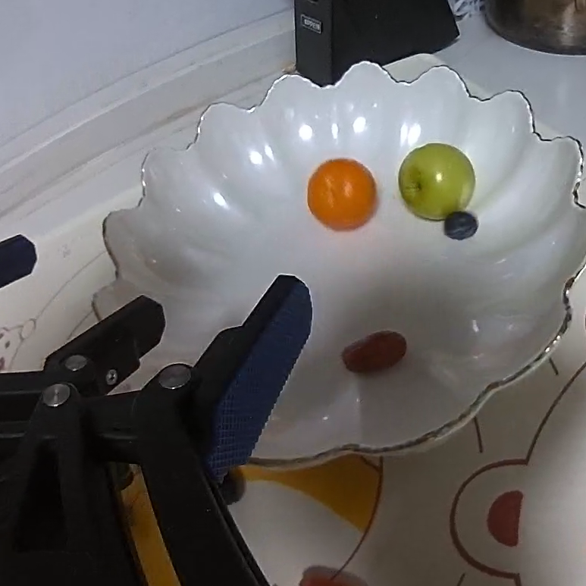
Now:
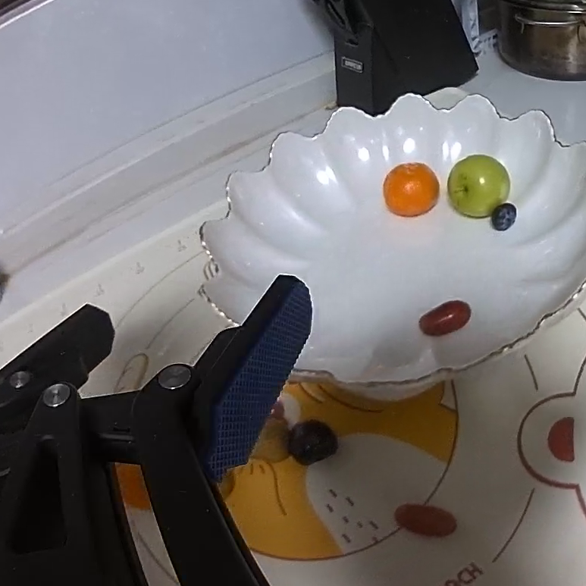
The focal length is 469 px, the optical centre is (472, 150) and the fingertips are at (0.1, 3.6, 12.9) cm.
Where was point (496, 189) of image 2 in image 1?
[457, 189]
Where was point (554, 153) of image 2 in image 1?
[531, 148]
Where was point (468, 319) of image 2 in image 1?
[403, 357]
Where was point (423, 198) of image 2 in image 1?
[354, 203]
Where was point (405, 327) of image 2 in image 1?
[326, 358]
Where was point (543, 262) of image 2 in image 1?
[504, 289]
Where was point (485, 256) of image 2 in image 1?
[435, 273]
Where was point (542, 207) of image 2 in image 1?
[510, 216]
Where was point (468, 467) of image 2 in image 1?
[389, 540]
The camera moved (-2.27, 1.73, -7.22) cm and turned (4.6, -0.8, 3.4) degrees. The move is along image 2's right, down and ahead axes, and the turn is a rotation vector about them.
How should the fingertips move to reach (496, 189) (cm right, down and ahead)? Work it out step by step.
In image 1: (457, 189)
Lens distortion: small
With the camera's turn undone = (457, 189) rotated by (-4.6, 0.8, -3.4) degrees = (467, 228)
Disparity in y = 228 − 189 = 39 px
Pixels from centre = 228 − 150 = 78 px
Depth = (focal length × move down − pixels from centre × move ahead) / disparity = (469 × 1.73 − 78 × (-7.22)) / 39 = (811.37 − (-563.16)) / 39 = 1374.53 / 39 = 35.2 cm
Right of the camera = (x − centre x) × depth / focal length = (496 − 472) × 35.2 / 469 = 1.8 cm
Down from the camera = (y − centre y) × depth / focal length = (189 − 150) × 35.2 / 469 = 2.9 cm
From the fingertips = (right, down, depth) − fingertips = (1.8, 2.9, 35.2) − (0.1, 3.6, 12.9) = (1.7, -0.7, 22.3) cm
Would the fingertips close on that exact spot? no
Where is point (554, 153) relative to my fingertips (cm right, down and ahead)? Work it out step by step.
In image 1: (531, 148)
Lens distortion: small
With the camera's turn undone = (531, 148) rotated by (-4.6, 0.8, -3.4) degrees = (539, 182)
Disparity in y = 182 − 153 = 29 px
Pixels from centre = 182 − 150 = 32 px
Depth = (focal length × move down − pixels from centre × move ahead) / disparity = (469 × 1.73 − 32 × (-7.22)) / 29 = (811.37 − (-231.04)) / 29 = 1042.41 / 29 = 35.9 cm
Right of the camera = (x − centre x) × depth / focal length = (554 − 472) × 35.9 / 469 = 6.3 cm
Down from the camera = (y − centre y) × depth / focal length = (153 − 150) × 35.9 / 469 = 0.2 cm
From the fingertips = (right, down, depth) − fingertips = (6.3, 0.2, 35.9) − (0.1, 3.6, 12.9) = (6.2, -3.4, 23.0) cm
Would the fingertips close on that exact spot? no
